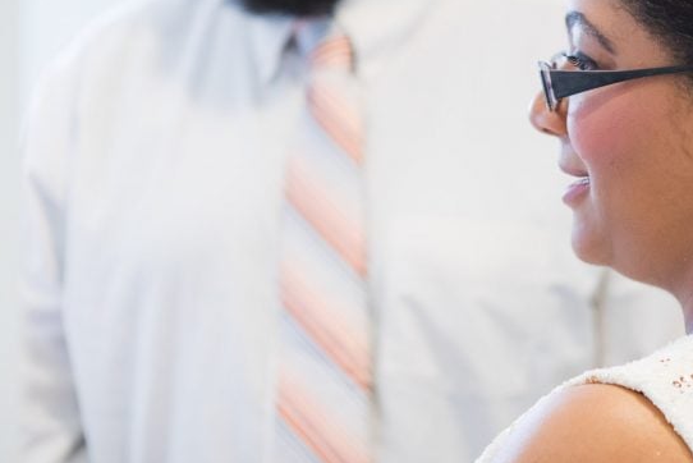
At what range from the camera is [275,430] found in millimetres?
2051

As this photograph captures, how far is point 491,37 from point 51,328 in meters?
0.87

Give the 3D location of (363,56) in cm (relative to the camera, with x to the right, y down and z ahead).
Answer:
(3, -29, 223)

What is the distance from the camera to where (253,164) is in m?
2.16

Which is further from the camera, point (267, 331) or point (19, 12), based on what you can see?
point (267, 331)

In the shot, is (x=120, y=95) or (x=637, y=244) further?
(x=120, y=95)

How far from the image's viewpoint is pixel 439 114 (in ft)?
7.24

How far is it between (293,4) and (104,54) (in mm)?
337

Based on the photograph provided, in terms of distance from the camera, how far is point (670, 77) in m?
1.16

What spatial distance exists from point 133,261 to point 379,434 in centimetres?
46

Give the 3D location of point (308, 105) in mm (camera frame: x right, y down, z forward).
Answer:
(-60, -202, 2164)

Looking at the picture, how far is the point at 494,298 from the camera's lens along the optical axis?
6.91 feet

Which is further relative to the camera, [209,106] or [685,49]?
[209,106]

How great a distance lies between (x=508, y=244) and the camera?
2.13 meters

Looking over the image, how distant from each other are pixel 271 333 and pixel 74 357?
327 millimetres

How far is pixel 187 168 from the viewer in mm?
2168

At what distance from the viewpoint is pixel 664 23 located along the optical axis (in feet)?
3.81

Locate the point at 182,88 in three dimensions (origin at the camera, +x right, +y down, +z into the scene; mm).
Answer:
(-272, -237, 2246)

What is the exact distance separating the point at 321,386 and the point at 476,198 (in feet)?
1.28

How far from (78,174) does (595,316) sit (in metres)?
0.86

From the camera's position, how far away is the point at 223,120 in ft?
7.24
